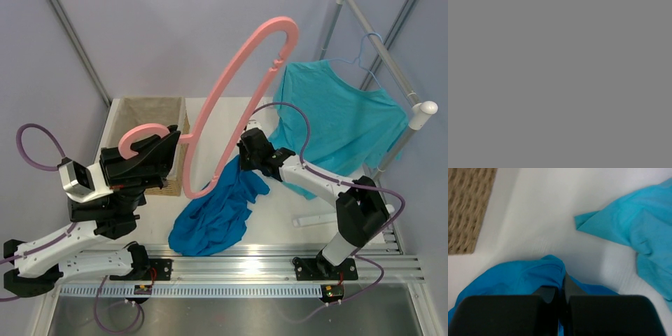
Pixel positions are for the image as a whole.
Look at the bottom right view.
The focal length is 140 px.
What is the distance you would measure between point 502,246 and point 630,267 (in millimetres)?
259

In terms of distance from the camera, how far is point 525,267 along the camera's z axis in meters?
0.256

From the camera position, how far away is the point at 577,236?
0.849 ft

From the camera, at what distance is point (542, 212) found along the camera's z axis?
271mm

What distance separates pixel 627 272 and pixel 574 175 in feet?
0.663

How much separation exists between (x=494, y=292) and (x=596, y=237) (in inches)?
9.50

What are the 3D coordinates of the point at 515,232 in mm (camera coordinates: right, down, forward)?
(-97, -45, 287)

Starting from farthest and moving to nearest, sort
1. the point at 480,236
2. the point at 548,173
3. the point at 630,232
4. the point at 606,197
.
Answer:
the point at 480,236, the point at 548,173, the point at 606,197, the point at 630,232

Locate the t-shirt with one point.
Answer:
[536,273]

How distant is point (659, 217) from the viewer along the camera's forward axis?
0.677ft

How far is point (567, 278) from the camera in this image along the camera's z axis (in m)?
0.111

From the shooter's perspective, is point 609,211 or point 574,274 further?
point 574,274

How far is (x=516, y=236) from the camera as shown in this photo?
287 millimetres

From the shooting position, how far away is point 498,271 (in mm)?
284

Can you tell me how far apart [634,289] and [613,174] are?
206mm

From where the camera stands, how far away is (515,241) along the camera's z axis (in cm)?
28.8

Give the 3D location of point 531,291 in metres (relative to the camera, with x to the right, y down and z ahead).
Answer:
(-0.048, 0.060, 0.218)

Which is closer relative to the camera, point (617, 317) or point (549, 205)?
point (617, 317)
